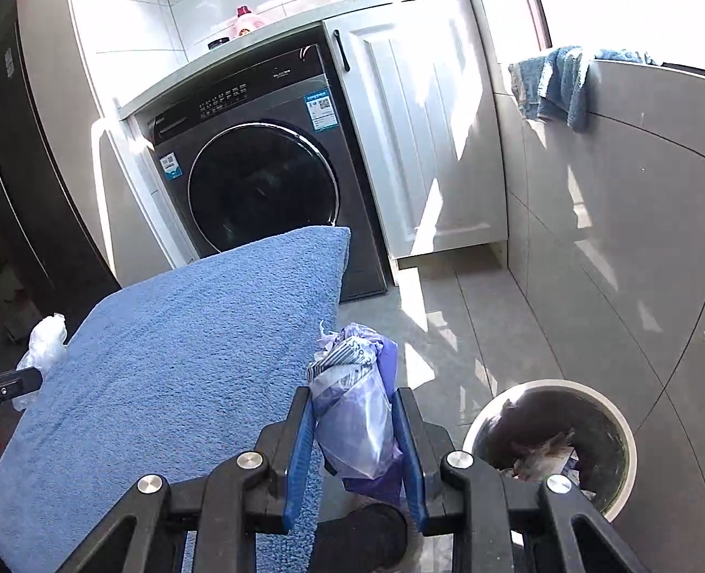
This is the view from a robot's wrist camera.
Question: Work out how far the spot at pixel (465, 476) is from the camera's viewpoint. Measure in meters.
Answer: About 0.07 m from the camera.

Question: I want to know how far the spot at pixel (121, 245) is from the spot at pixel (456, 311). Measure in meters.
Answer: About 1.18 m apart.

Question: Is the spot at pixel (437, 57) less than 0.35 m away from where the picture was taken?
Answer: No.

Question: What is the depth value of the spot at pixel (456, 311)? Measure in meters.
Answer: Close to 0.99 m.

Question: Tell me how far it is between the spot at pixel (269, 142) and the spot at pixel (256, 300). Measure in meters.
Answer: Straight line: 0.62 m.

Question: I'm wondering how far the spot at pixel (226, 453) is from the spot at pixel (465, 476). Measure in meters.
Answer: Just about 0.22 m.

